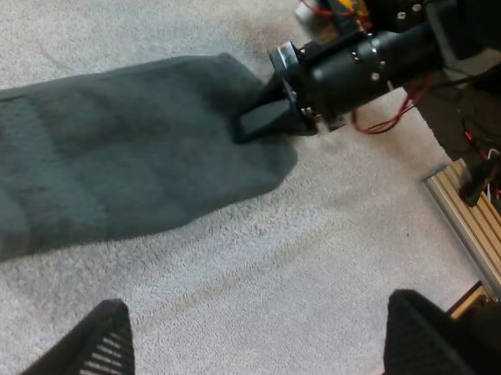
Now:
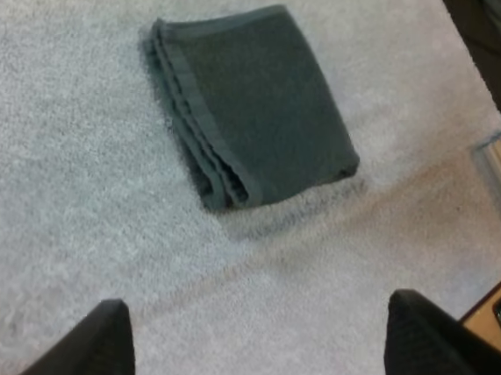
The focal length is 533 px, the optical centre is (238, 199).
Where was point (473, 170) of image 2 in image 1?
[419, 200]
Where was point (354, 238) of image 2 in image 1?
[309, 264]
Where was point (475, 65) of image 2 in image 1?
[414, 107]
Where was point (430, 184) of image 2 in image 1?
[378, 213]
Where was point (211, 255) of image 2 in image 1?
[172, 283]
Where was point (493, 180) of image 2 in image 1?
[439, 208]
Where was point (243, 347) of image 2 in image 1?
[206, 366]
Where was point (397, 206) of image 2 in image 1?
[348, 234]
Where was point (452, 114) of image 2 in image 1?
[395, 151]
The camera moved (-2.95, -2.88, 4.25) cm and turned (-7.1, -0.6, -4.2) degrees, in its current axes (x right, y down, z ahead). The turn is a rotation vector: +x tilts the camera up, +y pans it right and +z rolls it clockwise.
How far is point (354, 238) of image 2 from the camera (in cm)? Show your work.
Match in image 1: (309, 264)
Lens distortion: small
Corrected for the turn = (309, 264) rotated by (7.1, 0.6, 4.2) degrees = (312, 203)
Parallax in x = 312 - 354 = -42 px
Pixels from centre = 312 - 238 = 74 px
Depth = (focal length · move right - pixels from centre · move ahead) / parallax = (533 · (-2.95) - 74 · 4.25) / (-42) = (-1572.35 - 314.5) / (-42) = -1886.85 / (-42) = 44.9 cm
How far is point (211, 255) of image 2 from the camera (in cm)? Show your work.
Match in image 1: (172, 283)
Lens distortion: small
Corrected for the turn = (172, 283) rotated by (7.1, 0.6, 4.2) degrees = (175, 211)
Parallax in y = 211 - 255 = -44 px
Pixels from centre = 211 - 199 = 12 px
Depth = (focal length · move down - pixels from centre · move ahead) / parallax = (533 · (-2.88) - 12 · 4.25) / (-44) = (-1535.04 - 51) / (-44) = -1586.04 / (-44) = 36.0 cm
